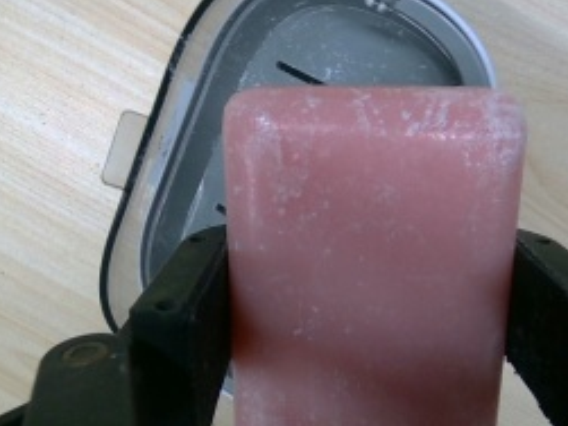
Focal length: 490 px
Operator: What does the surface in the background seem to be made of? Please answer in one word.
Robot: Wood
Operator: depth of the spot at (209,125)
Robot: Roughly 0.156 metres
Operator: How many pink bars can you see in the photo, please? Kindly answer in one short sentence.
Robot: There is one pink bar.
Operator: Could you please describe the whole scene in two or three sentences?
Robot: A gripper with black fingers is holding a pink rectangular bar that looks like soap, close to the camera. Behind it is a grey dish with rounded ends, dark slots and a clear outer rim with a small tab. Everything is seen against a light surface with a wood-grain pattern.
